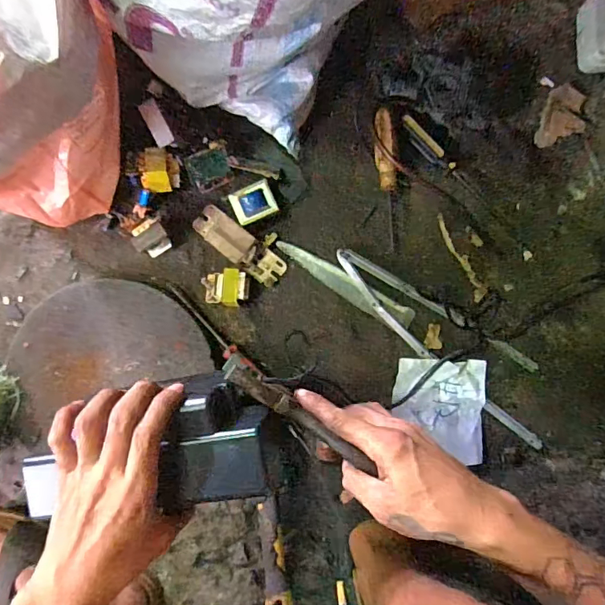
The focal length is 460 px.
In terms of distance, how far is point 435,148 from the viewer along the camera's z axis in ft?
1.764

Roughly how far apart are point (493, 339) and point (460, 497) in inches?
11.84

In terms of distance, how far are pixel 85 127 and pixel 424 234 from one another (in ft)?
1.278

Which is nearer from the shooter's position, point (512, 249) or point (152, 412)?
point (152, 412)

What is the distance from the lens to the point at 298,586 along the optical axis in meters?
0.600

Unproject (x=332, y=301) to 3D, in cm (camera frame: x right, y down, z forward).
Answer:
(3.8, -0.2, 57.7)

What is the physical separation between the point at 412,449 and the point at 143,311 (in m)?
0.371

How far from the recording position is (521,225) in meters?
0.553

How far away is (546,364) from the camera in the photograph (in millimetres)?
559

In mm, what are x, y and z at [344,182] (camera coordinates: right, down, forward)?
(52, -149, 567)

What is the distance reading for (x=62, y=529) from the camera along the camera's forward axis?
30.1 cm

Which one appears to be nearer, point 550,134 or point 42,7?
point 42,7

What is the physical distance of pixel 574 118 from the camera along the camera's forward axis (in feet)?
1.770

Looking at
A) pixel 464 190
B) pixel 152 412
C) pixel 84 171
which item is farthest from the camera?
pixel 464 190

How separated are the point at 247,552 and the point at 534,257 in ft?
1.704

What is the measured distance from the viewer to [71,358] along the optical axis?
56.6 cm

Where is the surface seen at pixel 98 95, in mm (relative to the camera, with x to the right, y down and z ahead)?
(-198, -200, 444)

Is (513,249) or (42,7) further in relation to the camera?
(513,249)

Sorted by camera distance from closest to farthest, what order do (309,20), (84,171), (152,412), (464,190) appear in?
(152,412), (309,20), (84,171), (464,190)

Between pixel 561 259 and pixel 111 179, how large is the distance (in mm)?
549

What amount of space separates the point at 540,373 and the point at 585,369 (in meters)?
0.054

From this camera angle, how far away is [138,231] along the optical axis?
1.801 feet

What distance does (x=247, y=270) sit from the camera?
0.569 metres
